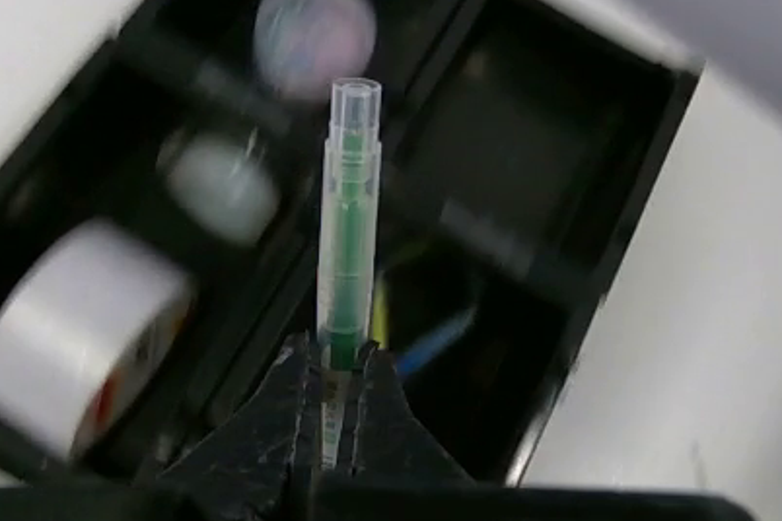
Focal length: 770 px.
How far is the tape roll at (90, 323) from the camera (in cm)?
30.0
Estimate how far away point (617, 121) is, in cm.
44.3
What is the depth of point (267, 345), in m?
0.296
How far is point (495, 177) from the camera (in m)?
0.426
